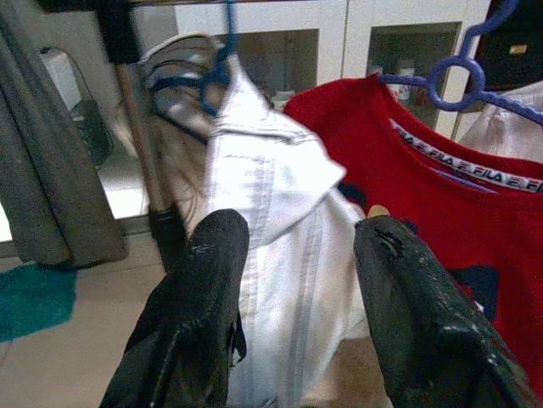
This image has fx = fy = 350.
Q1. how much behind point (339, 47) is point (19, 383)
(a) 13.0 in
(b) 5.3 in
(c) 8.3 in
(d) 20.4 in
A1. b

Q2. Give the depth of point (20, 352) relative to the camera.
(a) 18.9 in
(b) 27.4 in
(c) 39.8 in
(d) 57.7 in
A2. c

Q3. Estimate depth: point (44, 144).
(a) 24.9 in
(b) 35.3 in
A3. b

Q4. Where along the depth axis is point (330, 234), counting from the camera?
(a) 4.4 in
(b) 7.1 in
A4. b

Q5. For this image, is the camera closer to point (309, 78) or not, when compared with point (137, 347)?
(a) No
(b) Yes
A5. a

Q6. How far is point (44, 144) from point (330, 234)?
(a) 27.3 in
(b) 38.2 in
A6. b

